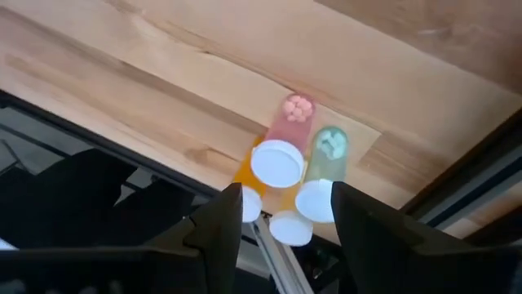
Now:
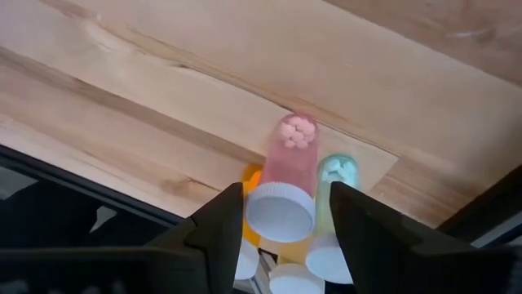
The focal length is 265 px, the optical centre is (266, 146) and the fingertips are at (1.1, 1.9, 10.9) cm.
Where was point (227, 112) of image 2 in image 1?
[241, 91]
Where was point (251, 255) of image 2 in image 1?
[256, 200]
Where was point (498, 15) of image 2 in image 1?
[453, 17]
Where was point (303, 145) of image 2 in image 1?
[301, 119]
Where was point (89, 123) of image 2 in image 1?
[131, 99]
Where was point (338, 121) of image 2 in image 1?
[331, 100]
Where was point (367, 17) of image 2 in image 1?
[354, 16]
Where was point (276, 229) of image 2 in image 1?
[273, 176]
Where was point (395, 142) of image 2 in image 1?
[379, 120]
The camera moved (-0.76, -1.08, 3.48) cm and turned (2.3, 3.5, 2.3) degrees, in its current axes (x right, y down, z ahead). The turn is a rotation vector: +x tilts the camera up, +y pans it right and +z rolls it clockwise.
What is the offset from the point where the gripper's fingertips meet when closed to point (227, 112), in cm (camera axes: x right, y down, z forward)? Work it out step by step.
Match in image 1: (241, 91)
Lens distortion: small
Corrected for the turn = (241, 91) rotated by (-2.3, -3.5, -2.3) degrees = (223, 103)
Parallax in y = 103 - 112 = -9 px, too small to triangulate
Depth by eye ≈ 15.2 cm
Right of the camera = (x - centre x) * depth / focal length = (227 - 266) * 15.2 / 265 = -2.2 cm
Down from the camera = (y - centre y) * depth / focal length = (112 - 146) * 15.2 / 265 = -2.0 cm
From the fingertips = (right, down, depth) - fingertips = (-2.2, -2.0, 15.2) - (1.1, 1.9, 10.9) = (-3.3, -3.9, 4.3) cm
Between the fingers? no
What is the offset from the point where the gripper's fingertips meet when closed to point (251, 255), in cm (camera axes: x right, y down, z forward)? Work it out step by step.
Match in image 1: (256, 200)
Lens distortion: small
Corrected for the turn = (256, 200) rotated by (-2.3, -3.5, -2.3) degrees = (242, 212)
Parallax in y = 212 - 255 = -43 px
Pixels from centre = 212 - 146 = 66 px
Depth = (focal length * move down - pixels from centre * move ahead) / parallax = (265 * (-1.08) - 66 * 3.48) / (-43) = (-286.2 - 229.68) / (-43) = -515.88 / (-43) = 12.0 cm
Right of the camera = (x - centre x) * depth / focal length = (251 - 266) * 12.0 / 265 = -0.7 cm
Down from the camera = (y - centre y) * depth / focal length = (255 - 146) * 12.0 / 265 = 4.9 cm
From the fingertips = (right, down, depth) - fingertips = (-0.7, 4.9, 12.0) - (1.1, 1.9, 10.9) = (-1.8, 3.0, 1.1) cm
Between the fingers? no
